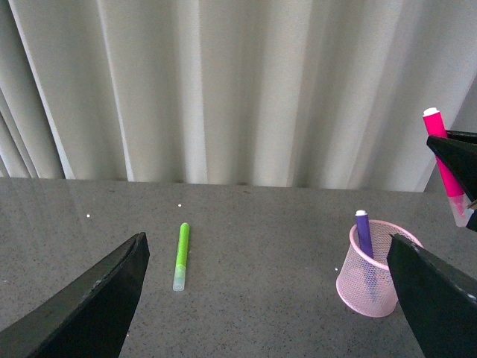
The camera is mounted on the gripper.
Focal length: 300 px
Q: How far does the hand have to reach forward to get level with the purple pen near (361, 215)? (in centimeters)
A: It's 23.1 cm.
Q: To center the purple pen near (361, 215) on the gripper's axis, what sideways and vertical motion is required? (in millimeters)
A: To center the purple pen near (361, 215) on the tool axis, the gripper moves 150 mm to the right and 157 mm down.
